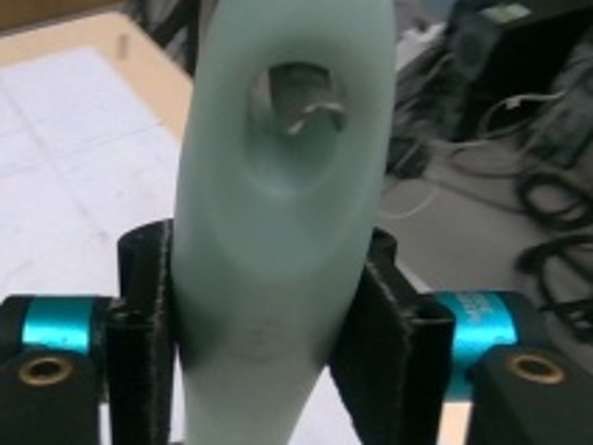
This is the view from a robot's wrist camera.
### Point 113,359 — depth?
Its depth is about 0.076 m.

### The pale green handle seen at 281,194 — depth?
Its depth is about 0.074 m.

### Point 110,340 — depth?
Its depth is about 0.076 m.

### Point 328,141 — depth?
Its depth is about 0.073 m.

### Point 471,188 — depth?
Its depth is about 1.716 m.

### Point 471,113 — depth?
Its depth is about 1.742 m.

